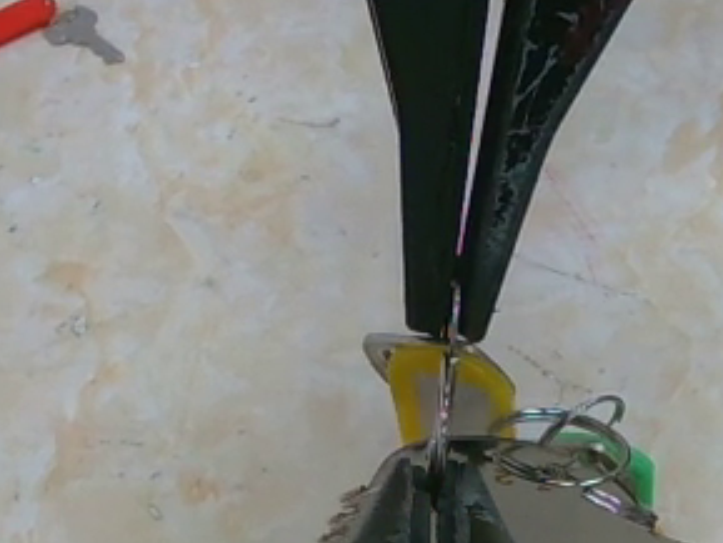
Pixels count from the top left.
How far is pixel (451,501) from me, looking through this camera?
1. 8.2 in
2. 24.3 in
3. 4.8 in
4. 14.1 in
3
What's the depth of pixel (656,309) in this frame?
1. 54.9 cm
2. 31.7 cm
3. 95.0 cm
2
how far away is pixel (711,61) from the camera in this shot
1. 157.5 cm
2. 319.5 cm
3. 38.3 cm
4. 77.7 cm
3
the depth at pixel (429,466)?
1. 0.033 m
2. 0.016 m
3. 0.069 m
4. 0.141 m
4
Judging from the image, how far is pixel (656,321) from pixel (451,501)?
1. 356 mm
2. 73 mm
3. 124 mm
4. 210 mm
4
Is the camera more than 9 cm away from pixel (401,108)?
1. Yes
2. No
1
